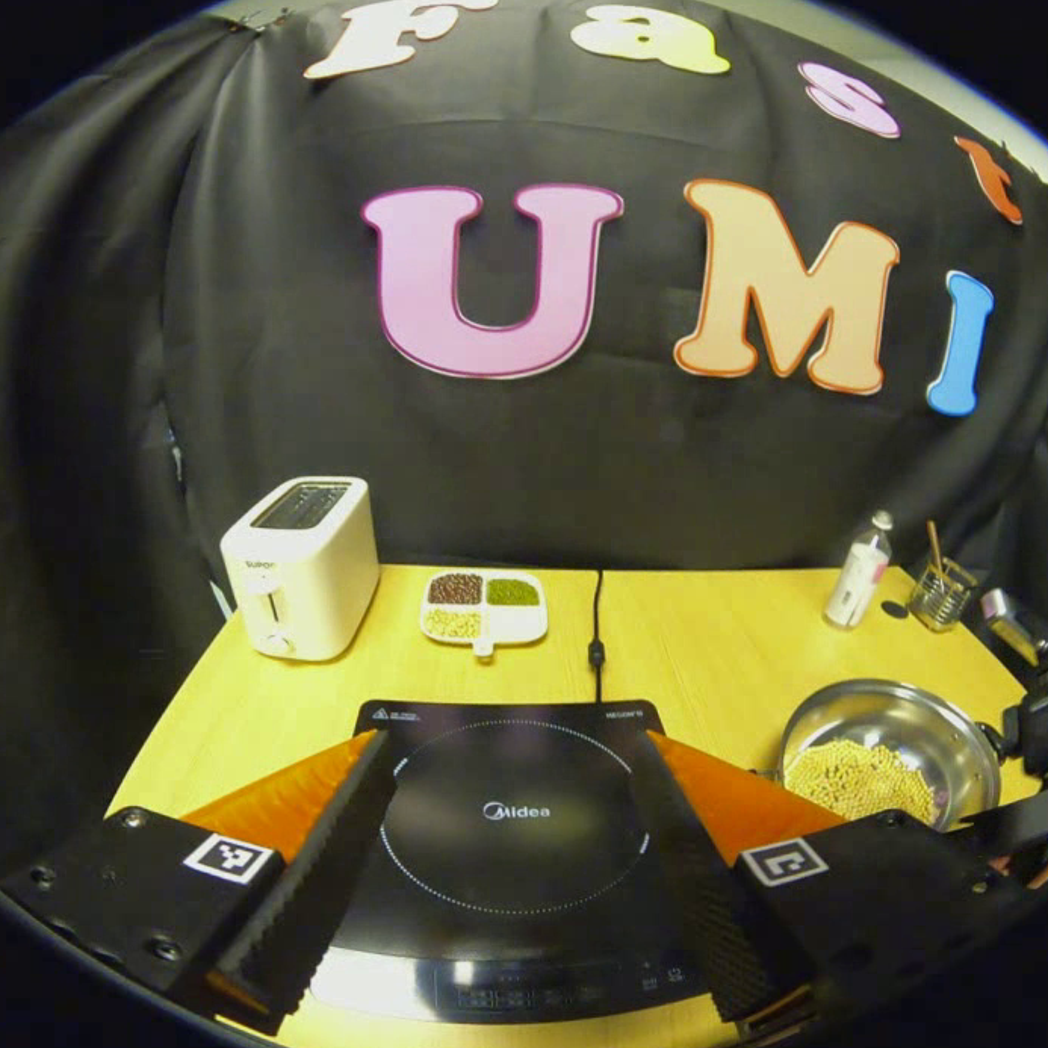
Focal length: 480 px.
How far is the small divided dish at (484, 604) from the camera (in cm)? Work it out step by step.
True size: about 15.7 cm
Edges: (421, 613), (545, 613)
Size in pixels = 545 - 421 = 124 px
Distance from the camera = focal length * true size / size in pixels = 480 * 15.7 / 124 = 60.8 cm
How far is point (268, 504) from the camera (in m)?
0.534
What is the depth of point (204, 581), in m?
0.726
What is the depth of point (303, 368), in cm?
57.1
